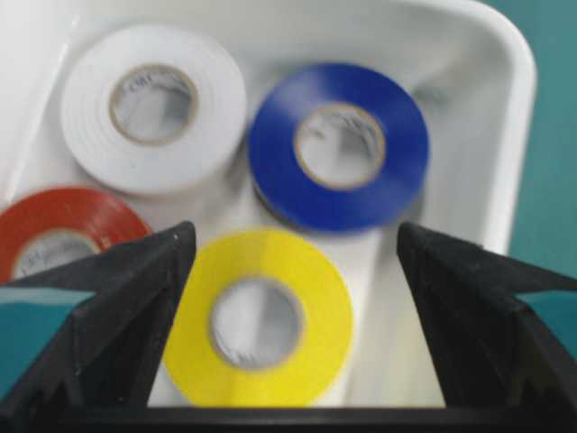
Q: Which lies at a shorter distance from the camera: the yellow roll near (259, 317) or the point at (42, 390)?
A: point at (42, 390)
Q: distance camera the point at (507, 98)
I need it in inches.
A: 8.7
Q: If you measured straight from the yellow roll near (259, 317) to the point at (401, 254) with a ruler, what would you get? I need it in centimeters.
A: 9.0
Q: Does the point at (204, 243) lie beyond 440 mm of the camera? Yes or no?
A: No.
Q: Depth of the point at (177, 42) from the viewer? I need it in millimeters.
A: 241
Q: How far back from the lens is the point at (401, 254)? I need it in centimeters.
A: 16.0
